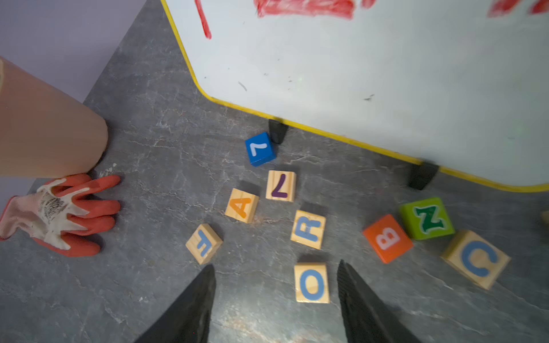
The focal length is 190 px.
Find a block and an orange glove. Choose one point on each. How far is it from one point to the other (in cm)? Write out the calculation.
Block: pixel (242, 205), depth ~ 21.4 cm
Orange glove: pixel (59, 213), depth ~ 26.9 cm
Difference in the image plane ~ 26.7 cm
Depth difference = 26.9 - 21.4 = 5.5 cm
Distance = sqrt(difference in the image plane**2 + depth difference**2) = sqrt(26.7**2 + 5.5**2) = 27.3 cm
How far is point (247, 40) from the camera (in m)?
0.164
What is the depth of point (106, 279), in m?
0.258
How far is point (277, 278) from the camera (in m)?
0.200
